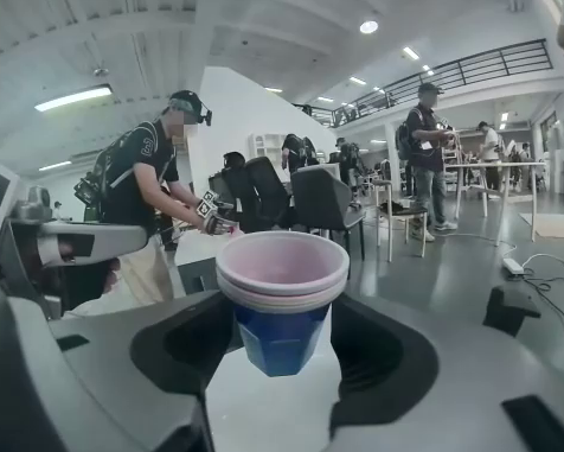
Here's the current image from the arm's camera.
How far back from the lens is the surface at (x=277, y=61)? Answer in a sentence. The distance from the camera to the surface at (x=277, y=61) is 5.25 m.
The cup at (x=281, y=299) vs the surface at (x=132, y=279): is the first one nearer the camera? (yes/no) Yes
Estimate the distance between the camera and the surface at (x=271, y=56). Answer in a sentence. From the viewpoint of this photo, the surface at (x=271, y=56) is 4.96 m away.
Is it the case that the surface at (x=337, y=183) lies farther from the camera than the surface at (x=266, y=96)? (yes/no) No
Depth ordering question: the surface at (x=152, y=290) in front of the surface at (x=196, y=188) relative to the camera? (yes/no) Yes
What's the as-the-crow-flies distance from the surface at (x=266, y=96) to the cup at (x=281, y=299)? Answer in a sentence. The surface at (x=266, y=96) and the cup at (x=281, y=299) sit about 4.75 m from each other.
